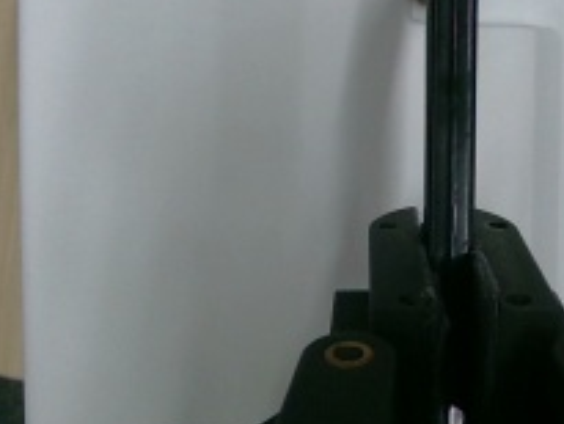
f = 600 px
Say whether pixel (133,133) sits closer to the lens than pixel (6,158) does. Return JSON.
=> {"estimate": true}
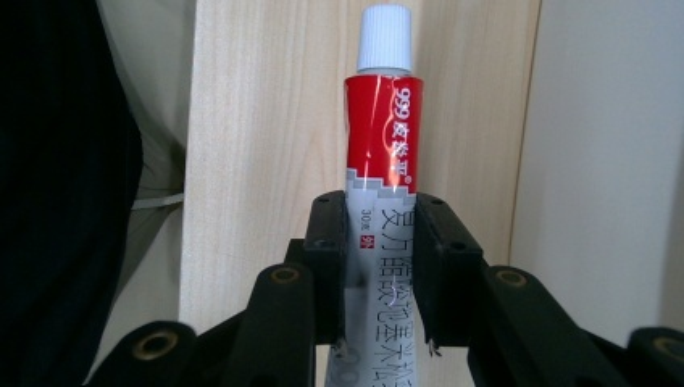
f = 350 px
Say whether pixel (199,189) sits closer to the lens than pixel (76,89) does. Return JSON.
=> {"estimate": true}
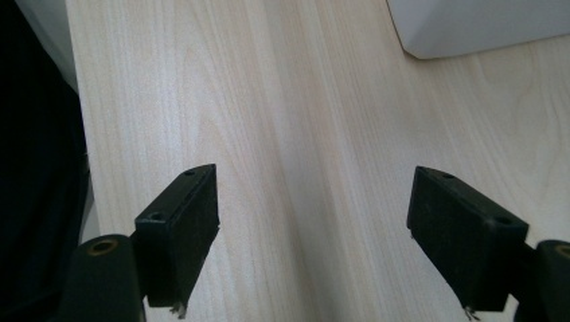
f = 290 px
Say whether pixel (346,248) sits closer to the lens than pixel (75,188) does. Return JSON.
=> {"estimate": true}
